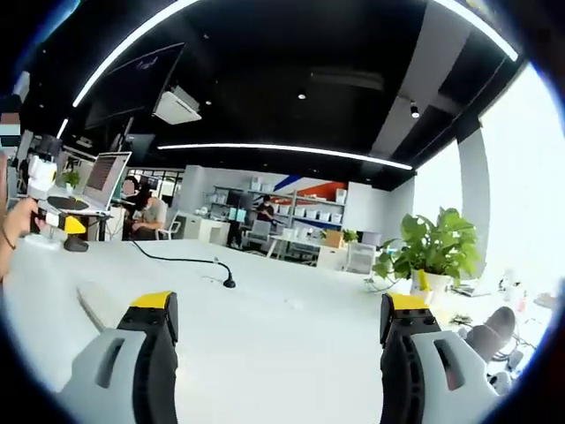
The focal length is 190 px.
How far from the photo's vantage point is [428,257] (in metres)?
0.466

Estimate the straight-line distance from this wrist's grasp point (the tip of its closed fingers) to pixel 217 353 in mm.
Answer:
201

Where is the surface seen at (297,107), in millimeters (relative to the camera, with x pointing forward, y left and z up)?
(2749, -291, 1731)

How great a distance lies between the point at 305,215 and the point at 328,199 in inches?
32.62

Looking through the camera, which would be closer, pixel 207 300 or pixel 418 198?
pixel 207 300

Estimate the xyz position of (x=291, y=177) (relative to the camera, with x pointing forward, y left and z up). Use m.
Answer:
(5.313, -0.325, 0.987)

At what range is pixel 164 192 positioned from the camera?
5123 mm

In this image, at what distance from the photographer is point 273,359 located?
219 millimetres

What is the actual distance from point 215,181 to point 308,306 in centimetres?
549.1

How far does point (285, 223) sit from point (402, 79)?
4183 millimetres

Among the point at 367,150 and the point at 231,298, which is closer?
the point at 231,298

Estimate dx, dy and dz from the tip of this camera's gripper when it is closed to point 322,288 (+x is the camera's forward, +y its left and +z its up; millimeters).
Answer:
(505, -144, -229)

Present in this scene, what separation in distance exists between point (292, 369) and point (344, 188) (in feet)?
17.232

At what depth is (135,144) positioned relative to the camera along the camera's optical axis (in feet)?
4.509

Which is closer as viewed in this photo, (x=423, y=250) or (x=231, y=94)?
(x=423, y=250)

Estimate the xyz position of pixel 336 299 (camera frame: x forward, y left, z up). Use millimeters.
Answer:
(532, -181, -283)

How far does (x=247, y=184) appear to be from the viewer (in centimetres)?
534.0

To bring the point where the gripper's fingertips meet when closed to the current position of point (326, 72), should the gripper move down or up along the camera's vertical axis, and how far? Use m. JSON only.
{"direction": "up", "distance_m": 1.840}

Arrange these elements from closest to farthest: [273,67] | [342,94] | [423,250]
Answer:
[423,250] < [273,67] < [342,94]

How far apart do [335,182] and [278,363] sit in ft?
17.309

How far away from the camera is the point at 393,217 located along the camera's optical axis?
4193 mm

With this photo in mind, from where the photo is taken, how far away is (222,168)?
5.533m

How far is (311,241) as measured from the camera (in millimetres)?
2940

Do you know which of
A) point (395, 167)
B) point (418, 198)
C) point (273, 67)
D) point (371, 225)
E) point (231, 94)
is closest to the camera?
point (273, 67)

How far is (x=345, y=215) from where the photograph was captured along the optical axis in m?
4.759

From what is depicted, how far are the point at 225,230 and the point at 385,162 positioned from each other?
3.809 meters

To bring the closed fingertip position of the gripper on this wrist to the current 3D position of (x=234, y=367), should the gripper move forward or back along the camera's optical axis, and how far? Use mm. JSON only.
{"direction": "forward", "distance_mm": 54}
